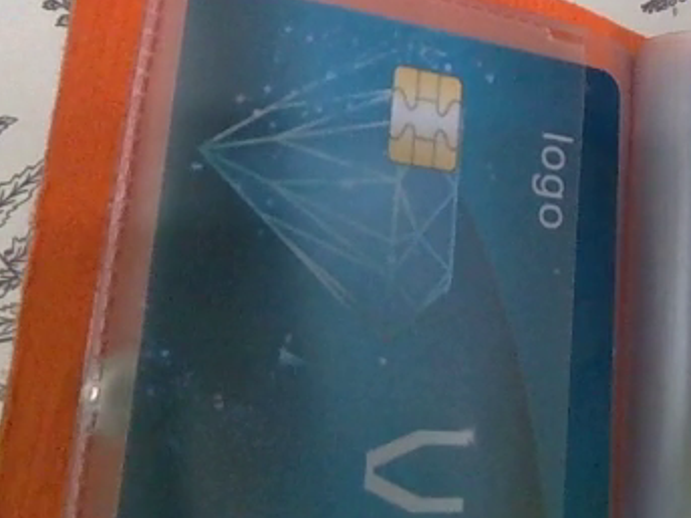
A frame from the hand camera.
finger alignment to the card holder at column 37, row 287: 3.5 cm left, 2.9 cm up
